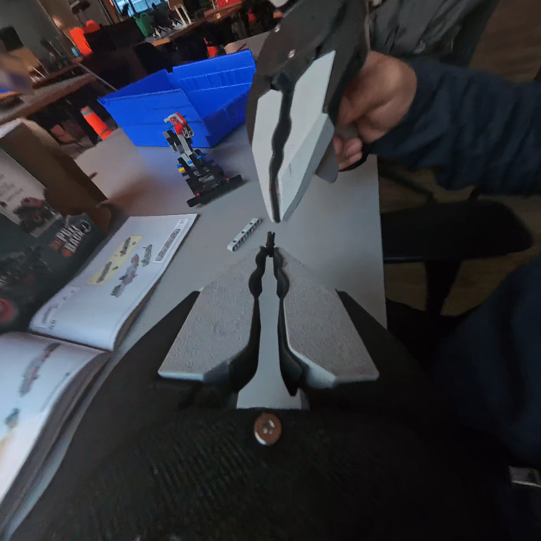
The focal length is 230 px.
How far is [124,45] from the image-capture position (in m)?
2.92

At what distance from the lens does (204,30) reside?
323.0 cm

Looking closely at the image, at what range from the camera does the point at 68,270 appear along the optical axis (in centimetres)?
29.5

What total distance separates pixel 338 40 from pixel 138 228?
318mm

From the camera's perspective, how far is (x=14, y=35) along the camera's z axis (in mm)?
2847

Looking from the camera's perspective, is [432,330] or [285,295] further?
[432,330]

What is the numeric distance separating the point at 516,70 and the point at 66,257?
123.34 inches

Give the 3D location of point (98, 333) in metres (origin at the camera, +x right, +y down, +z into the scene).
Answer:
(-0.169, 0.062, 0.223)

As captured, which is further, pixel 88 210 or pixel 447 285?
pixel 447 285

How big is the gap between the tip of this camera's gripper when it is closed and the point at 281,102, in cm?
10.1

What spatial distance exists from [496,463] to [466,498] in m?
0.15

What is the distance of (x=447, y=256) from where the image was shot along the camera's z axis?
0.28m

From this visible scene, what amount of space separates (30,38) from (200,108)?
250.15 inches

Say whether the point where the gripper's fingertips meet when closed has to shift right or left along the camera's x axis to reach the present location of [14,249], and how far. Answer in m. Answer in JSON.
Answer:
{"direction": "left", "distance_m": 0.276}

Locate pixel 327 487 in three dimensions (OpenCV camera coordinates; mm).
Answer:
(10, 40, 42)

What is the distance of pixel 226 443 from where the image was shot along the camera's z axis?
4.7 cm

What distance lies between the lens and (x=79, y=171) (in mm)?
362

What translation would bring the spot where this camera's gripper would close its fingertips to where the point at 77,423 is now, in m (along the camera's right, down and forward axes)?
(-0.153, 0.137, 0.028)

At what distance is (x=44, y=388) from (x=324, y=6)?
1.109ft

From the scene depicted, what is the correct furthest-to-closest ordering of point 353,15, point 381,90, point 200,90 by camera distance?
point 200,90, point 381,90, point 353,15

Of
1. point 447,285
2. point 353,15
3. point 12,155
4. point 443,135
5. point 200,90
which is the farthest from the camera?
point 200,90

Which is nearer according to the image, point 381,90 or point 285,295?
point 285,295

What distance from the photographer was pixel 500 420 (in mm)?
142

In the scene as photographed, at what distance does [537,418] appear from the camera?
0.408 feet

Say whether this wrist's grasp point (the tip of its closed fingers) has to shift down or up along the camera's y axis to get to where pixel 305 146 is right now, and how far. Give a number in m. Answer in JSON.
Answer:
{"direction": "up", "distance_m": 0.059}

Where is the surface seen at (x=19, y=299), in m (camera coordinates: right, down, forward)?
(-0.276, 0.032, 0.249)

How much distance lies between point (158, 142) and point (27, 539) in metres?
0.63
